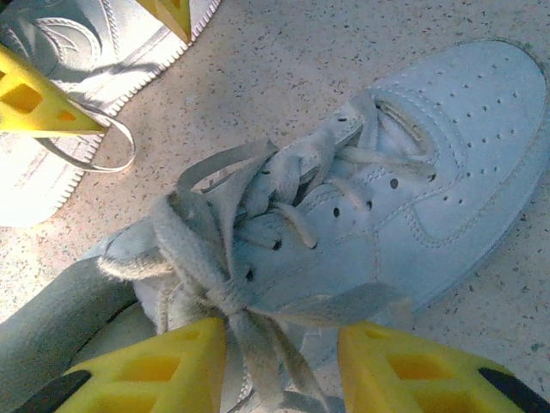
(1) After rotating the image 180 degrees, does the knot appear to the left of the shoe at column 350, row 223?
Solution: no
(2) Scanning the image like a line of Arabic text, which would you come to first, the shoe or the knot?
Solution: the shoe
(3) If y counts upward from the bottom of the image, does min(y of the shoe, y of the knot) equal the y of the shoe?
Solution: no
